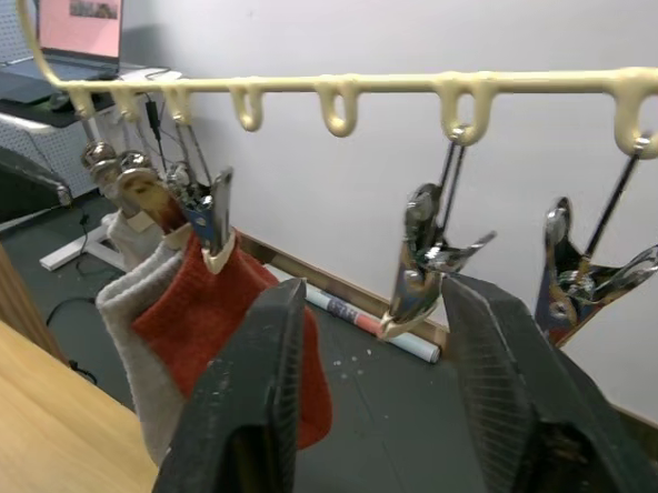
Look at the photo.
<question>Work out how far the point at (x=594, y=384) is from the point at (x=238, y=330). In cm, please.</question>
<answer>5.8 centimeters</answer>
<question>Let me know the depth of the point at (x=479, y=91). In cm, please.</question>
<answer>13.0 centimeters</answer>
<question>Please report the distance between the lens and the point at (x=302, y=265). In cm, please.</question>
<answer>132.8 centimeters</answer>
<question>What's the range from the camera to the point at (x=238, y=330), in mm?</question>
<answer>78 millimeters</answer>
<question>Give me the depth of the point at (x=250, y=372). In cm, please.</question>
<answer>6.7 centimeters</answer>
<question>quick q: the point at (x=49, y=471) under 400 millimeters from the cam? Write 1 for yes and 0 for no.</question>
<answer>1</answer>
